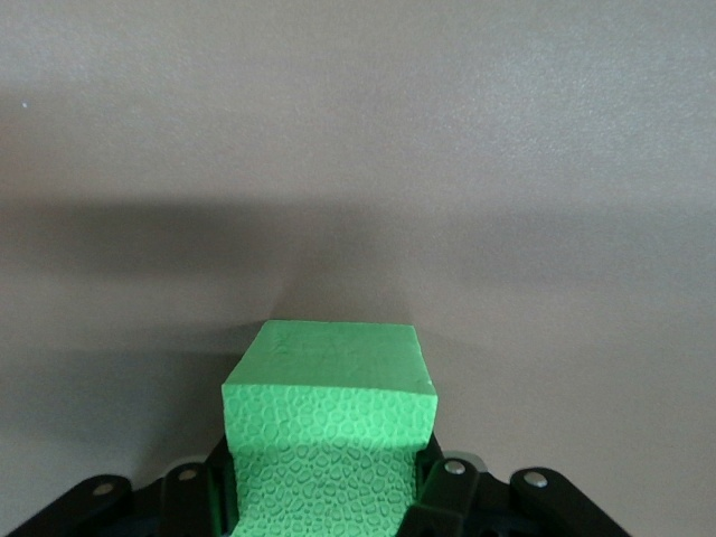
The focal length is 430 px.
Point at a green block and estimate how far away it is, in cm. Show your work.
Location: (331, 402)
Edge pixels: (226, 429), (432, 429)
Size in pixels = 432 − 226 = 206 px
Real size ≈ 5.7 cm
Distance from the camera = focal length × real size ÷ size in pixels = 430 × 5.7 ÷ 206 = 11.9 cm
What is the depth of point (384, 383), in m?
0.122
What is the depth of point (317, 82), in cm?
15.5
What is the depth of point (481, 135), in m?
0.157
